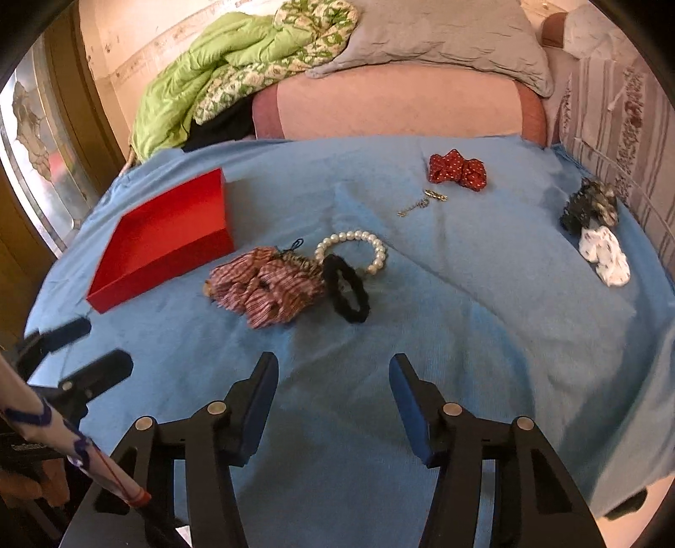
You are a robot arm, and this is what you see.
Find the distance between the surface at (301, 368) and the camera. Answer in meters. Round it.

Depth: 0.18 meters.

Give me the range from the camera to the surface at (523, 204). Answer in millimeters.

Maybe 282 millimeters.

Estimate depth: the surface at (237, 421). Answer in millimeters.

71 millimeters.

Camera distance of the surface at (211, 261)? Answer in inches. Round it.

Depth: 12 inches.

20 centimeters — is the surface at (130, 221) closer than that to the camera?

No.

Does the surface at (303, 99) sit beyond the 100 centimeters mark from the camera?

No.

